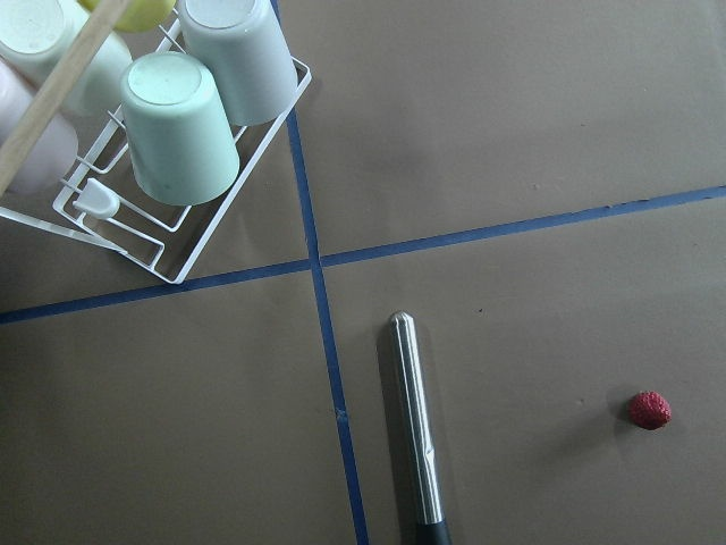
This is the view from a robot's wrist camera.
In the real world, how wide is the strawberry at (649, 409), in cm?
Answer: 3.1 cm
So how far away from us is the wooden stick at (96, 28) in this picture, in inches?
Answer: 12.8 in
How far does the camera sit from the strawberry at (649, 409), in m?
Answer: 0.425 m
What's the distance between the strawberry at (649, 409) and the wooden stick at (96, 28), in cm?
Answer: 48.4 cm
